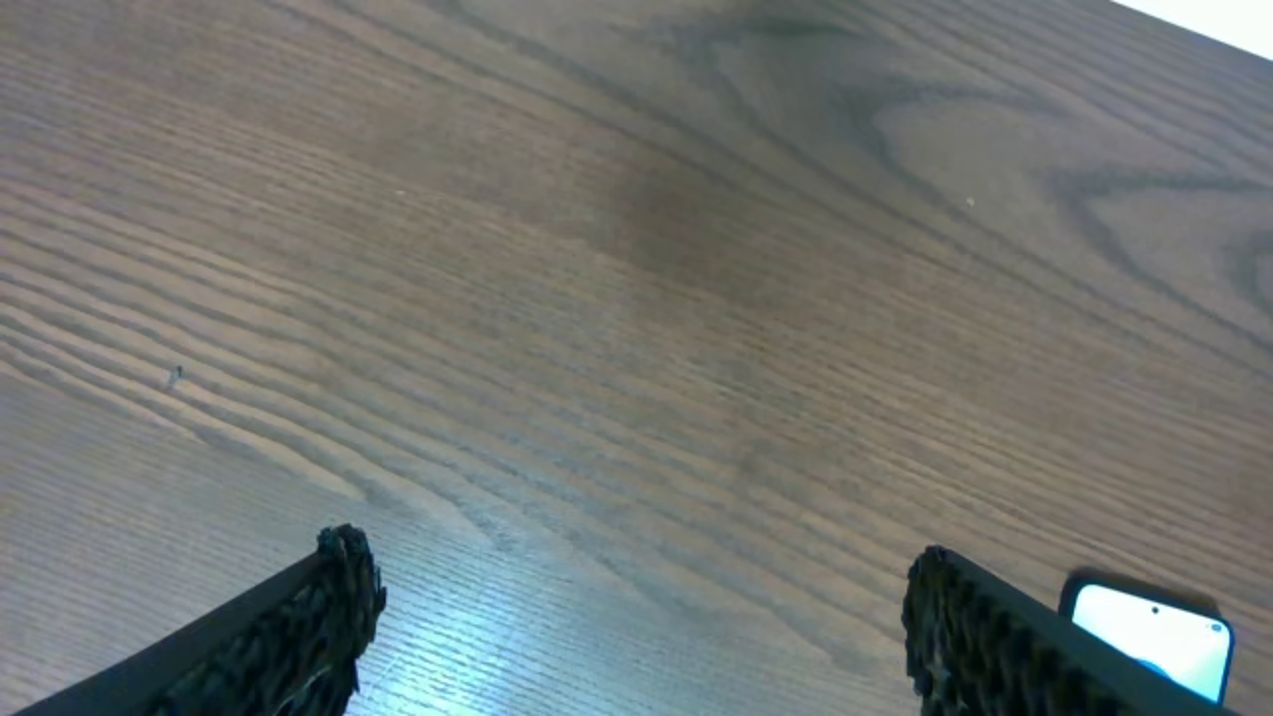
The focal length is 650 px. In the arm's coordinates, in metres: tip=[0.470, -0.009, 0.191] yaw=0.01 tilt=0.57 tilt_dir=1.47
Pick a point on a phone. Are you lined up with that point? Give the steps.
Phone: pixel (1160, 625)
Going straight down, the gripper lands at: (607, 483)
Error right in the image ≈ 0.248 m
Error up in the image ≈ -0.060 m
Image right, in the arm's axes = (cos(yaw), sin(yaw)) = (cos(0.01), sin(0.01)) = (1.000, 0.010)
Image up, in the arm's axes = (-sin(yaw), cos(yaw)) = (-0.010, 1.000)
Move = error right × image right + error up × image up = 0.248 × (1.000, 0.010) + (-0.060) × (-0.010, 1.000) = (0.249, -0.058) m
Goal = tip + move = (0.470, -0.009) + (0.249, -0.058) = (0.719, -0.067) m
Distance to move = √(0.249² + (-0.058)²) = 0.256 m
Lined up (within 0.02 m)? 0.256 ≥ 0.02, so no
